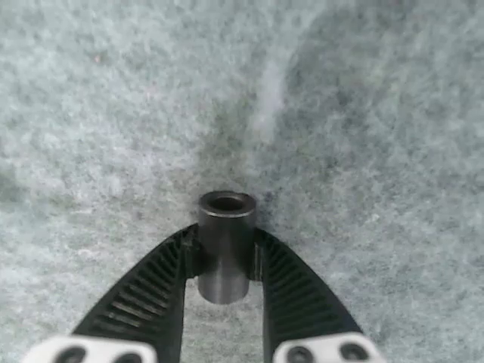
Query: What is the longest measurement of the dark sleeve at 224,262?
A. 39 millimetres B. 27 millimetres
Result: A
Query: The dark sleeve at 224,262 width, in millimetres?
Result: 18 millimetres
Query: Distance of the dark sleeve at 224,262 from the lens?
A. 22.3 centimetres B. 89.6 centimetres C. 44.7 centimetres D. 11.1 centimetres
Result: D
